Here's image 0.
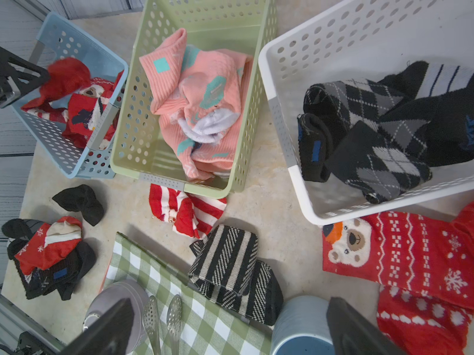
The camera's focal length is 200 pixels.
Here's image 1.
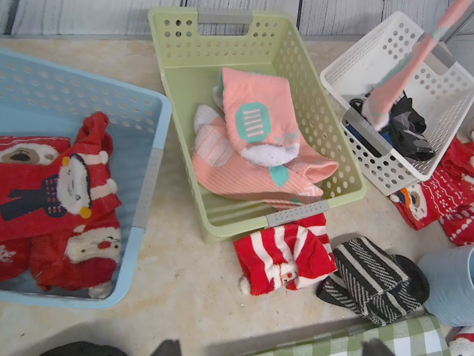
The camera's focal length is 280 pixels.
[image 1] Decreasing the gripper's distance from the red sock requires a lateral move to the left.
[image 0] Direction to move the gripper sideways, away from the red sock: left.
